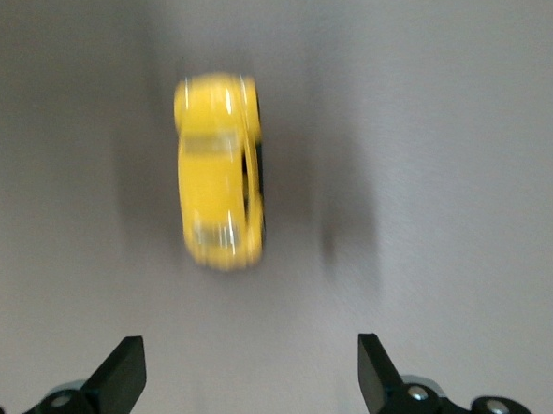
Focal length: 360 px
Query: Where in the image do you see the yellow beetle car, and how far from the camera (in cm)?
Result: x=219, y=170, 17.1 centimeters
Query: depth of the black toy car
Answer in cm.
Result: I can't spot any black toy car.
